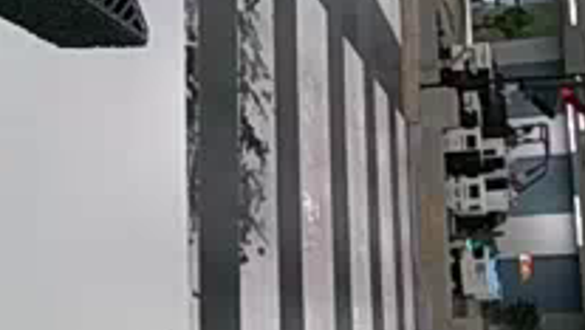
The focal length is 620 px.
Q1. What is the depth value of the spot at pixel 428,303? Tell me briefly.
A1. The estimated depth of the spot at pixel 428,303 from the camera is 6503 millimeters.

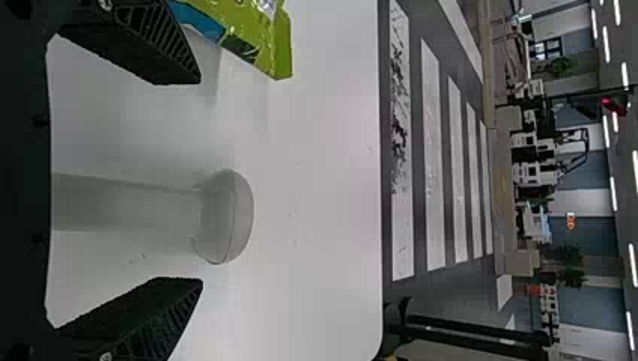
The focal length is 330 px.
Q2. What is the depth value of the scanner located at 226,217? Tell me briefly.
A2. The estimated depth of the scanner located at 226,217 from the camera is 213 millimeters.

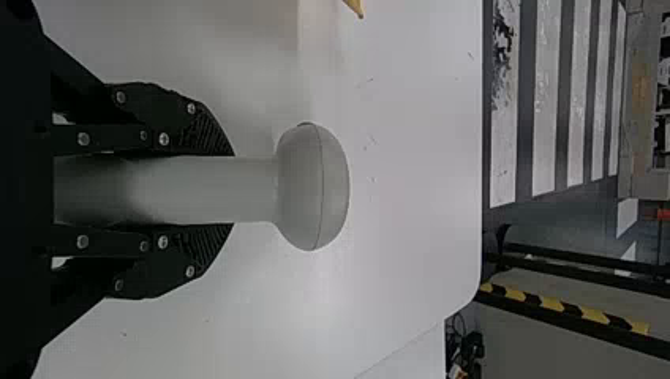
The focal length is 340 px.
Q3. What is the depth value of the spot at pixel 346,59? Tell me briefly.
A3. The estimated depth of the spot at pixel 346,59 from the camera is 286 millimeters.

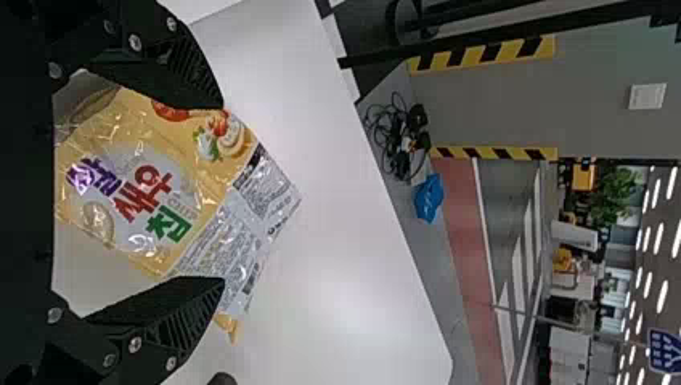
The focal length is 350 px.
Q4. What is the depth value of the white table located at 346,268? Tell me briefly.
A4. The estimated depth of the white table located at 346,268 from the camera is 564 millimeters.

